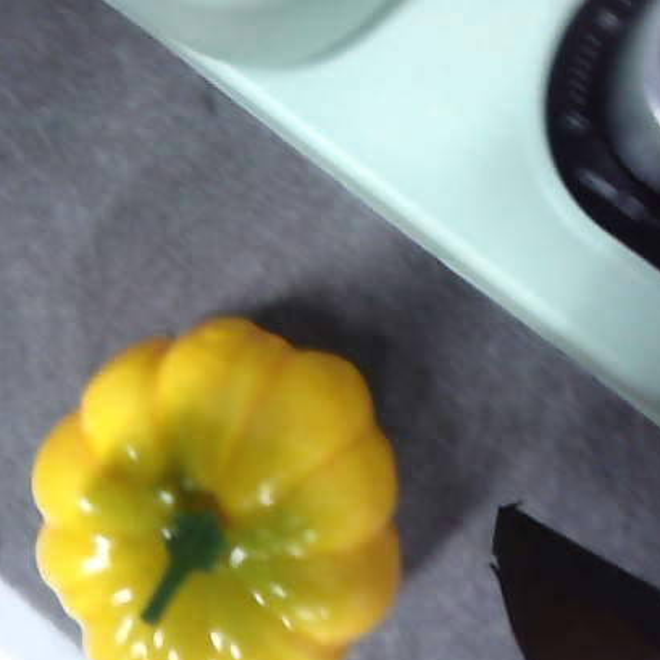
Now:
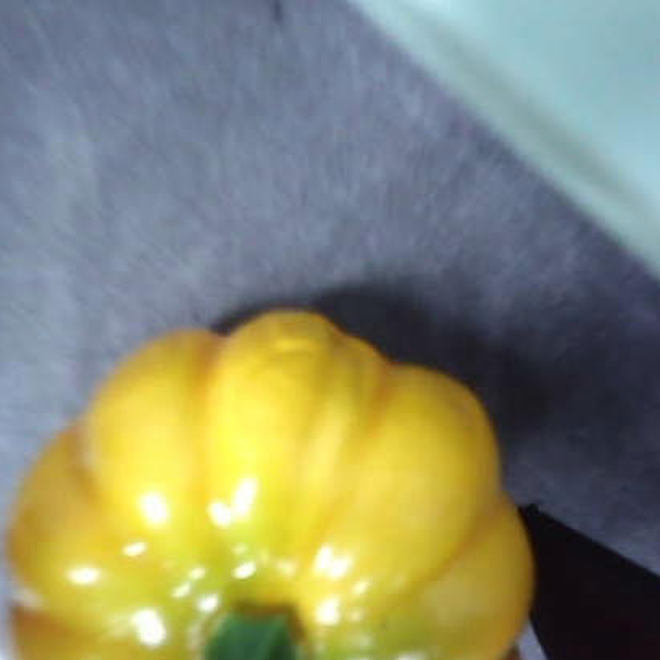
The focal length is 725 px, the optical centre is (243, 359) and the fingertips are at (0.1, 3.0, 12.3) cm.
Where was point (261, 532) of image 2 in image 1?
[198, 459]
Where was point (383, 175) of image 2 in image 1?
[296, 217]
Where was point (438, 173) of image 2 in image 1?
[335, 213]
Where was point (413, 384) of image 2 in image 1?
[307, 359]
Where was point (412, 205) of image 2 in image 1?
[319, 238]
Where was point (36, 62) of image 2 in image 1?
[42, 155]
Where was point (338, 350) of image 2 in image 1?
[251, 338]
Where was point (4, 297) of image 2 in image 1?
[31, 331]
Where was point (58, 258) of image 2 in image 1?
[69, 298]
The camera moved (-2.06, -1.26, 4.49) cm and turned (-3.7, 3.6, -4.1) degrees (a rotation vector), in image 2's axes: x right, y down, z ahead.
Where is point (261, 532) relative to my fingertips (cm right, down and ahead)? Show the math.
Same point in image 1: (198, 459)
Lens distortion: small
With the camera's turn undone = (198, 459) rotated by (3.7, -3.6, 4.1) degrees = (147, 407)
Shift in y = 407 - 532 = -125 px
Pixels from centre = 407 - 359 = 48 px
Depth = (focal length · move down - pixels from centre · move ahead) / shift = (725 · (-1.26) - 48 · 4.49) / (-125) = (-913.5 - 215.52) / (-125) = -1129.02 / (-125) = 9.0 cm
Right of the camera = (x - centre x) · depth / focal length = (261 - 243) · 9.0 / 725 = 0.2 cm
Down from the camera = (y - centre y) · depth / focal length = (532 - 359) · 9.0 / 725 = 2.1 cm
Offset = (right, down, depth) - fingertips = (0.2, 2.1, 9.0) - (0.1, 3.0, 12.3) = (0.1, -0.9, -3.3) cm
If I closed now, would that point be between the fingertips? no
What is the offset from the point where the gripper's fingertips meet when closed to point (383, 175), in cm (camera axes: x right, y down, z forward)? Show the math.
Same point in image 1: (296, 217)
Lens distortion: small
With the camera's turn undone = (296, 217) rotated by (3.7, -3.6, 4.1) degrees = (263, 171)
Shift in x = 263 - 383 = -120 px
Pixels from centre = 263 - 243 = 20 px
Depth = (focal length · move right - pixels from centre · move ahead) / shift = (725 · (-2.06) - 20 · 4.49) / (-120) = (-1493.5 - 89.8) / (-120) = -1583.3 / (-120) = 13.2 cm
Right of the camera = (x - centre x) · depth / focal length = (383 - 243) · 13.2 / 725 = 2.5 cm
Down from the camera = (y - centre y) · depth / focal length = (175 - 359) · 13.2 / 725 = -3.4 cm
Offset = (right, down, depth) - fingertips = (2.5, -3.4, 13.2) - (0.1, 3.0, 12.3) = (2.4, -6.4, 0.9) cm
If I closed now, would that point be between the fingertips? no
